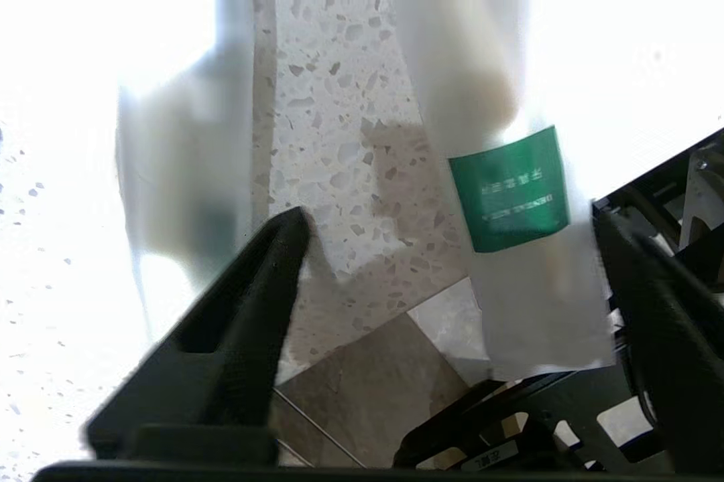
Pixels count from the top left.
1 centimetre of clearance, enough for the green label? (yes/no)

No

What's the depth of the green label in this frame (cm)? Just the number.

11.2

